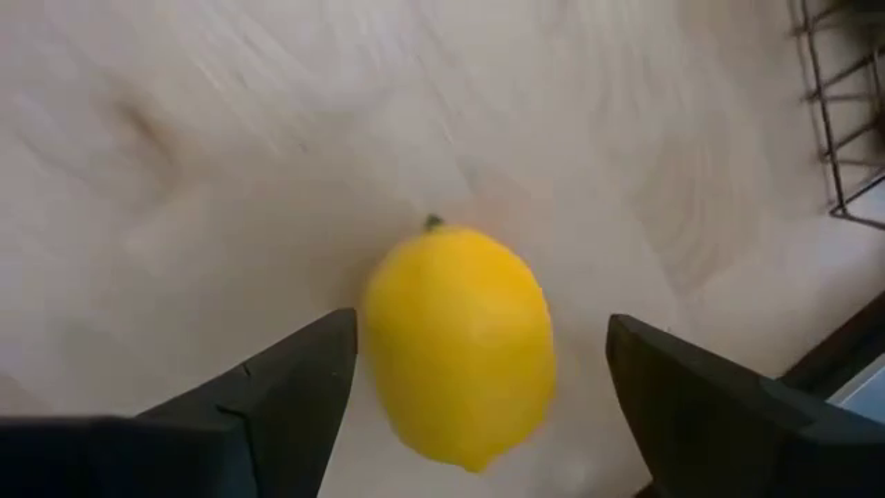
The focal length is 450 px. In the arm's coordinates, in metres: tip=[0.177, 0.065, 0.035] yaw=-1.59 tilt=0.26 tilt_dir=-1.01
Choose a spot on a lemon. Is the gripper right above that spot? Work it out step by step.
Lemon: pixel (459, 338)
Where the gripper would land: (481, 318)
Error right in the picture ≈ -0.006 m
Error up in the picture ≈ -0.005 m
Picture right, in the arm's axes = (cos(yaw), sin(yaw)) = (cos(-1.59), sin(-1.59)) = (-0.019, -1.000)
Picture up, in the arm's axes = (-sin(yaw), cos(yaw)) = (1.000, -0.019)
Move = error right × picture right + error up × picture up = -0.006 × (-0.019, -1.000) + (-0.005) × (1.000, -0.019) = (-0.005, 0.006) m
Target = tip + move = (0.177, 0.065) + (-0.005, 0.006) = (0.172, 0.071) m
Distance to move = √((-0.005)² + 0.006²) = 0.008 m
Lined up (within 0.02 m)? 0.008 < 0.02, so yes
